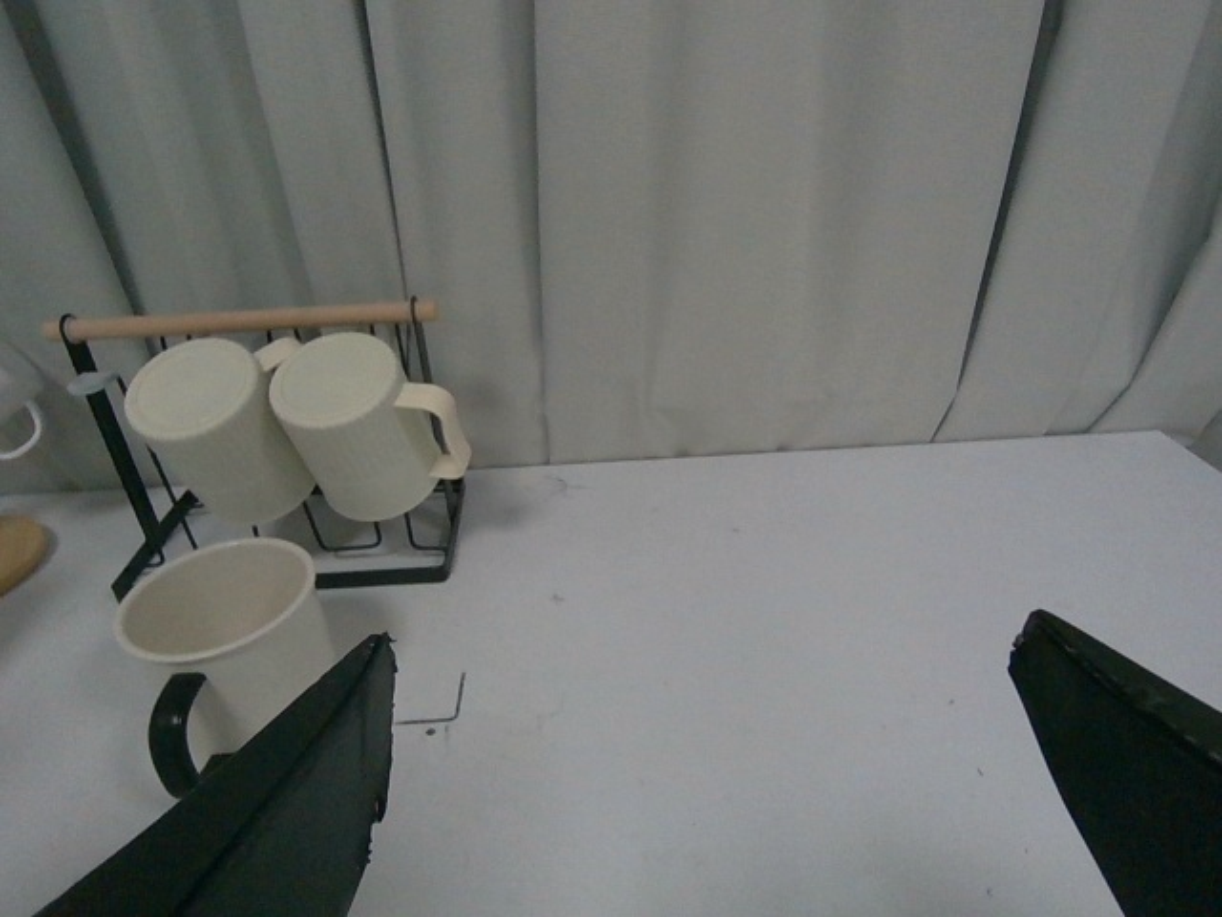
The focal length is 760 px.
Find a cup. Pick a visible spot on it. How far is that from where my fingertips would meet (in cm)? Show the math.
Where the fingertips would meet: at (672, 638), depth ~ 10.0 cm
Cup: at (358, 421), depth ~ 41.7 cm
Forward = object depth - fingertip depth = 41.7 - 10.0 = 31.7 cm
Right of the fingertips ~ -14.7 cm
Down from the fingertips ~ -4.8 cm
Distance = sqrt(forward**2 + right**2 + down**2) = sqrt(31.7**2 + (-14.7)**2 + (-4.8)**2) = 35.3 cm
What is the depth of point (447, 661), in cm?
45.8
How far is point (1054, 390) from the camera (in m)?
0.64
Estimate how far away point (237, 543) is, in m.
0.42
